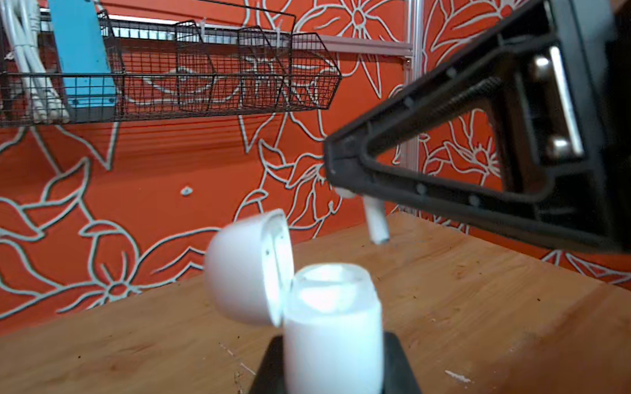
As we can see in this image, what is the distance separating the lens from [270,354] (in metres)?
0.090

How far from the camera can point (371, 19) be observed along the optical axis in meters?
0.860

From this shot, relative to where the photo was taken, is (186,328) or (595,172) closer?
(595,172)

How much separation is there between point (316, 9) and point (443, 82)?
72.8cm

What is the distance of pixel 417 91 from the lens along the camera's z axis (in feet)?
0.386

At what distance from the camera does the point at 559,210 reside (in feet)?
0.320

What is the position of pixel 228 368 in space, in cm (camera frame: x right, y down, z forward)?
(-10.1, 18.2, 48.8)

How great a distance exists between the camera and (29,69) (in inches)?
16.35

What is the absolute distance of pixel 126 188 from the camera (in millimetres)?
633

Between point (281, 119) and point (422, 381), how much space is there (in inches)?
19.79

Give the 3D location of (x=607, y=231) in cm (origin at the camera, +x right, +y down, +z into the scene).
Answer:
(6.9, 0.7, 9.1)

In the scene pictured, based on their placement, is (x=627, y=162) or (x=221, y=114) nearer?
(x=627, y=162)

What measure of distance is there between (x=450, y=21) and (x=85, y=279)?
87.9cm

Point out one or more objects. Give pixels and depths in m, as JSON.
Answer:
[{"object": "open charging case", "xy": [333, 378], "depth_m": 0.075}]

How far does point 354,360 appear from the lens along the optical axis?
0.076 metres

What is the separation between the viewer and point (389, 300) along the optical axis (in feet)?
2.018

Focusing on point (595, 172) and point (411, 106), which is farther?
point (411, 106)
